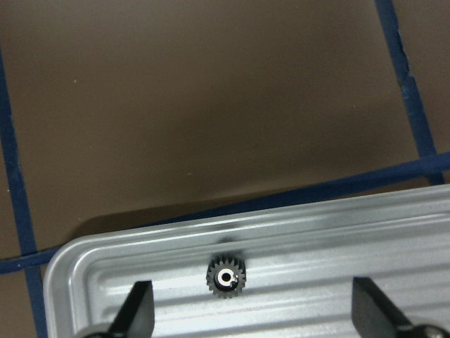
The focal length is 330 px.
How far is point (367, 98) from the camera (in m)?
0.19
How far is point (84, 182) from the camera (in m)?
0.20
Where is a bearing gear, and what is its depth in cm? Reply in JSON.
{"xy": [226, 274], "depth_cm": 18.4}
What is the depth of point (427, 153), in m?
0.19
